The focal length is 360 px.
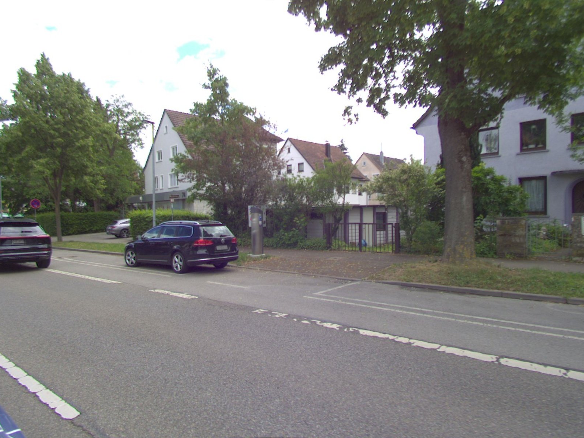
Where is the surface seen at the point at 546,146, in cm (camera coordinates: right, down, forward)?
(1140, -315, 1697)

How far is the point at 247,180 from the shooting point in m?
19.2

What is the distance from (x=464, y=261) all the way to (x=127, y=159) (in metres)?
38.3

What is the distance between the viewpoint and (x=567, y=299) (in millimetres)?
6852

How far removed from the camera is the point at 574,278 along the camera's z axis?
7643 mm

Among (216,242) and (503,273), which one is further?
(216,242)

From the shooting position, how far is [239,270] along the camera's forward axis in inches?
442

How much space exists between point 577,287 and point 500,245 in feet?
14.3

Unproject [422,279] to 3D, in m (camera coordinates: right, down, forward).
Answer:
(3.01, 1.37, 8.59)

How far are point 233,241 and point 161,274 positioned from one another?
2.30 m

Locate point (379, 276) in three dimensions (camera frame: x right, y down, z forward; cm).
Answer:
(222, 142, 942)

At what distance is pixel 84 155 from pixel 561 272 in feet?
77.9

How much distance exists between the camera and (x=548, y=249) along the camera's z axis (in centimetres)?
1219

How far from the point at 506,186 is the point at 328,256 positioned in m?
6.42

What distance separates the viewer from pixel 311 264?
38.9 ft

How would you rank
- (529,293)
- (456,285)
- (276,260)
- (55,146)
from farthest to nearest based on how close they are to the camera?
(55,146)
(276,260)
(456,285)
(529,293)

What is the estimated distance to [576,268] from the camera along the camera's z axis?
30.5ft

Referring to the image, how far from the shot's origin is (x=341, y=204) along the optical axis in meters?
16.0

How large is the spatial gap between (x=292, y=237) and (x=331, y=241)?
6.57ft

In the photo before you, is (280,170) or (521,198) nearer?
(521,198)

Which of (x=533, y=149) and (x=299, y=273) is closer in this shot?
(x=299, y=273)

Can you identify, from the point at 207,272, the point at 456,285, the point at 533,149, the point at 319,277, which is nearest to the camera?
the point at 456,285

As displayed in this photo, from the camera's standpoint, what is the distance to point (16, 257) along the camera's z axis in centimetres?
982
